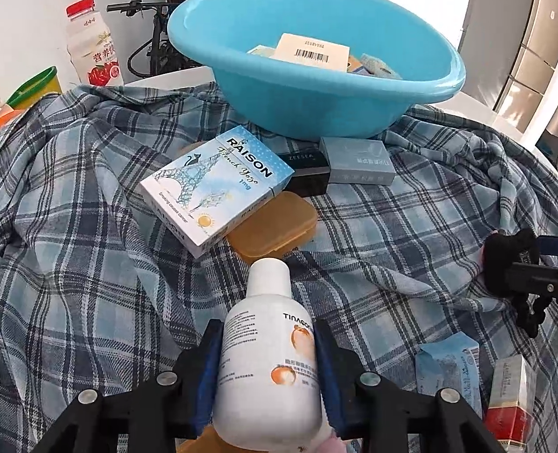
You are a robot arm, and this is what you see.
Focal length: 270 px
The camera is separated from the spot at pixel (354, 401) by 6.7 centimeters.
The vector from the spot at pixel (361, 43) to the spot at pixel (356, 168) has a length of 24.2 centimeters.
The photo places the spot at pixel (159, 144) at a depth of 24.3 centimeters.
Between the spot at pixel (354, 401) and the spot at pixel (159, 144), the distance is 26.1 centimeters.
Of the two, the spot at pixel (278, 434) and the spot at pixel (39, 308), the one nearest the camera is the spot at pixel (278, 434).
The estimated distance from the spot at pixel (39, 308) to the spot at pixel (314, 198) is 23.4 centimeters.
